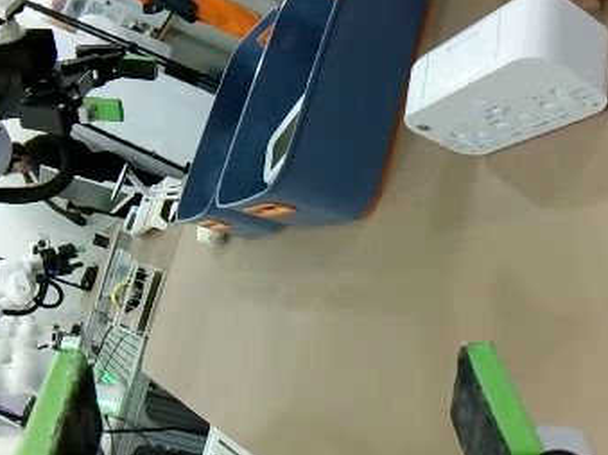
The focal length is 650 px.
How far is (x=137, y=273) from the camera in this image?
2.280m

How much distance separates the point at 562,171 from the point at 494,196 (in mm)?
62

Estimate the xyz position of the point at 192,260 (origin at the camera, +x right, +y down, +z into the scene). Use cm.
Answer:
(-19.5, 5.9, 113.1)

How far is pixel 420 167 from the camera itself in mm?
521

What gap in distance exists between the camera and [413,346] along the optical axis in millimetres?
450

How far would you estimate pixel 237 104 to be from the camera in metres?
0.909

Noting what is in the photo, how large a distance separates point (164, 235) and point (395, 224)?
6.084 feet

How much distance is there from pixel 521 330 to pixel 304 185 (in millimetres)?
243

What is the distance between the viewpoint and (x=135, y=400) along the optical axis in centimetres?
218.8

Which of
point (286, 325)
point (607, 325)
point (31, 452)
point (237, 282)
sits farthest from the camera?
point (237, 282)

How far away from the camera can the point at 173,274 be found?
4.116ft

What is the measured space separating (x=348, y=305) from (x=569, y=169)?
0.251 m

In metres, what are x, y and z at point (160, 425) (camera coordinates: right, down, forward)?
(-0.535, 0.742, 2.312)

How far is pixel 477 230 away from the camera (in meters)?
0.423

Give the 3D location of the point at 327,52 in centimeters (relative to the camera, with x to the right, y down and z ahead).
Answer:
(1.9, -14.9, 53.9)

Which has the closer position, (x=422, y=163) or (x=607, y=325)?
(x=607, y=325)

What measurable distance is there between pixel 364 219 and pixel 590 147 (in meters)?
0.262

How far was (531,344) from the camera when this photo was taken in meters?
0.345

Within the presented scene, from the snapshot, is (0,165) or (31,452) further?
(0,165)

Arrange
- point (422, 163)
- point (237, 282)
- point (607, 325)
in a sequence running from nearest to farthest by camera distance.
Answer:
point (607, 325), point (422, 163), point (237, 282)

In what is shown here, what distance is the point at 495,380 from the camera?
11.9 cm

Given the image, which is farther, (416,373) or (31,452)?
(416,373)

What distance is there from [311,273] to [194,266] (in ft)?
1.655
